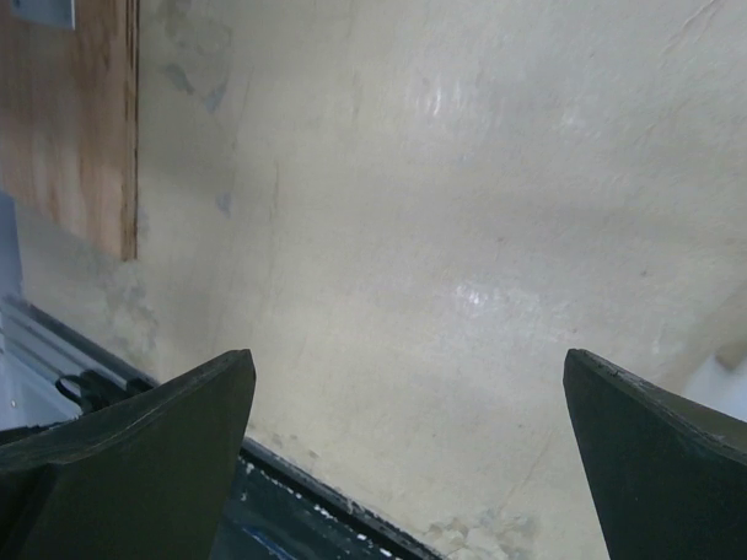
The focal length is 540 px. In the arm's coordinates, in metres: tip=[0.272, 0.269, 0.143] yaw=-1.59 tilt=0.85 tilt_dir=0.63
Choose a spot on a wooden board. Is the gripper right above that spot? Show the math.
Wooden board: pixel (64, 75)
Going straight down, the gripper lands at: (560, 289)
Gap right in the image ≈ -0.407 m
Gap up in the image ≈ 0.134 m
Image right, in the arm's axes = (cos(yaw), sin(yaw)) = (cos(-1.59), sin(-1.59)) = (-0.019, -1.000)
Image up, in the arm's axes = (-sin(yaw), cos(yaw)) = (1.000, -0.019)
Move = gap right × image right + gap up × image up = -0.407 × (-0.019, -1.000) + 0.134 × (1.000, -0.019) = (0.142, 0.404) m
New position = tip + move = (0.272, 0.269) + (0.142, 0.404) = (0.414, 0.673) m
Length of the move = √(0.142² + 0.404²) = 0.428 m
Lined up (within 0.02 m)? 0.428 ≥ 0.02, so no
